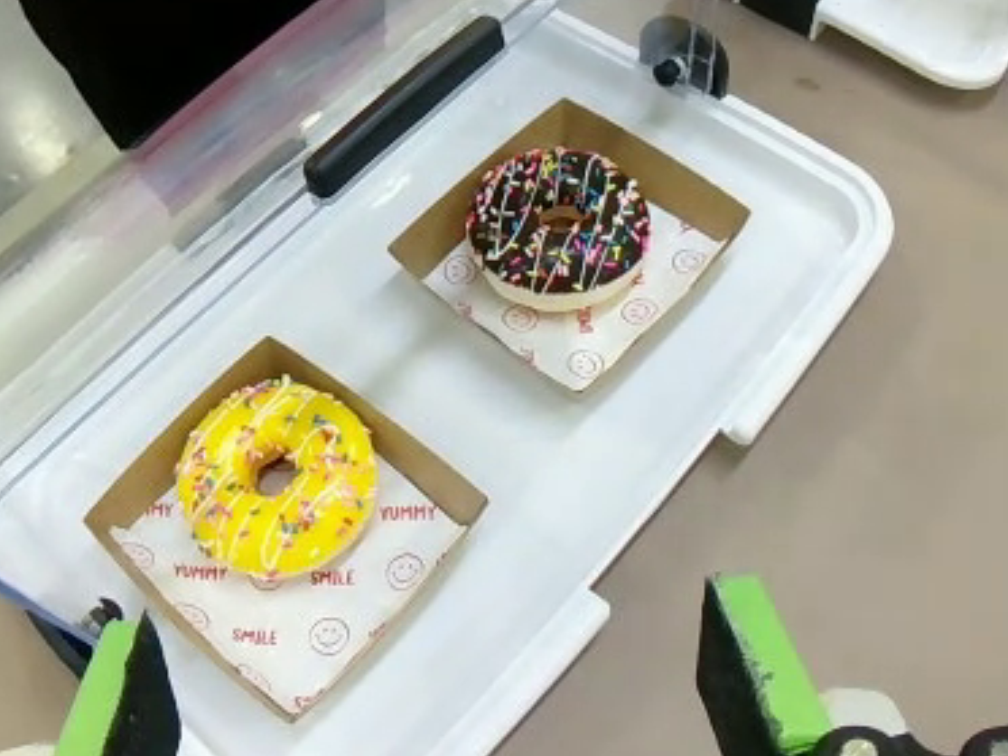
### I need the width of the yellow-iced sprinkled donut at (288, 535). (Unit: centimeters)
9.1

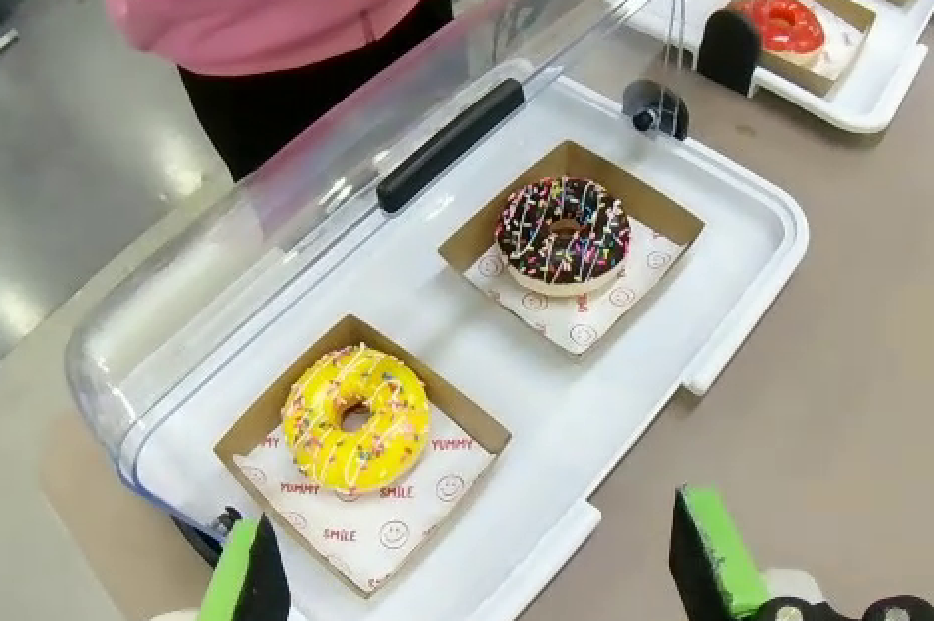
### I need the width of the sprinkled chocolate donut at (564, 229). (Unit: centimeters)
9.2

